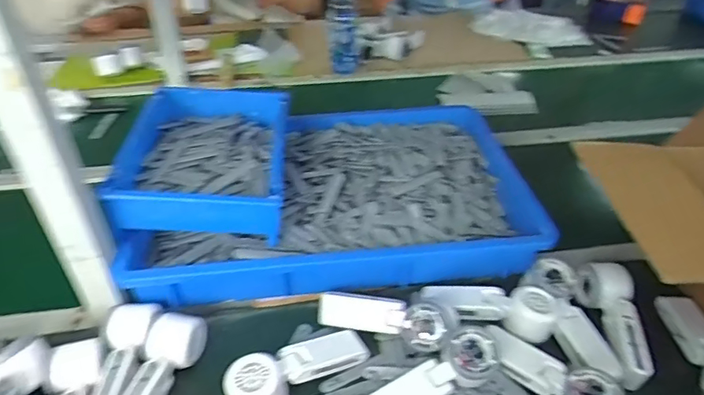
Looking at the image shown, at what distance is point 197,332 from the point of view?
0.64 m

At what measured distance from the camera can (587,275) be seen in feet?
2.32

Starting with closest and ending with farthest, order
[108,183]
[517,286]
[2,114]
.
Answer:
[2,114]
[108,183]
[517,286]

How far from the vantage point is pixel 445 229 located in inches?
29.51

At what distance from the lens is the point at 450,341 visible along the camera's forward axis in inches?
23.59

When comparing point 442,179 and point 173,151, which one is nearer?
point 173,151

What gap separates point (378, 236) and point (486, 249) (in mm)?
159

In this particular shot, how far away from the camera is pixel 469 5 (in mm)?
1641

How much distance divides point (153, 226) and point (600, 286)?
0.59m

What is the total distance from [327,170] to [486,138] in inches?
10.80

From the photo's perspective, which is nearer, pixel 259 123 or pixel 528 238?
pixel 528 238

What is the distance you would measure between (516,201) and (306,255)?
0.32 m

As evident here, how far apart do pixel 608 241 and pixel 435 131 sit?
321 millimetres

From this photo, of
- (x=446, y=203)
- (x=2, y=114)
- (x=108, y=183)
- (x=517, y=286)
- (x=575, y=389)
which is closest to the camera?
(x=2, y=114)

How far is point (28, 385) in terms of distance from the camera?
0.57m

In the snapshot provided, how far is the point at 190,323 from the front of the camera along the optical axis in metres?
0.62

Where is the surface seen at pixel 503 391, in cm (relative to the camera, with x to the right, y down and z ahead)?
(17.9, 22.9, 61.9)

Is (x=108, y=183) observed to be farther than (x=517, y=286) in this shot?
No

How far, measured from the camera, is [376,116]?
3.178 ft

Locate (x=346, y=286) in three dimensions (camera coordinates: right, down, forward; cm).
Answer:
(-0.7, 11.6, 68.0)

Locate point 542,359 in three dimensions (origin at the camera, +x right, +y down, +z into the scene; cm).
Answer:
(22.4, 19.2, 61.8)

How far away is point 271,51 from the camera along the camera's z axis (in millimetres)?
1378

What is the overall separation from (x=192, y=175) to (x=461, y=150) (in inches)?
17.40
